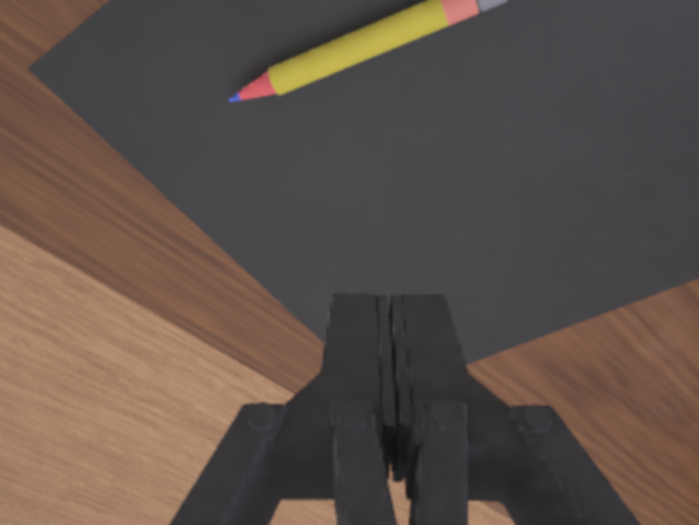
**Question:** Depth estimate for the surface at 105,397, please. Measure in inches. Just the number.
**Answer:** 69.5

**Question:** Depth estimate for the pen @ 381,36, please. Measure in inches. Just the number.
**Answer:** 8.1

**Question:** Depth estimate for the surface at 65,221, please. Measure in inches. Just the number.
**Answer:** 10.9

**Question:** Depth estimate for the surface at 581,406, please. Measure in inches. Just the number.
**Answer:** 14.8

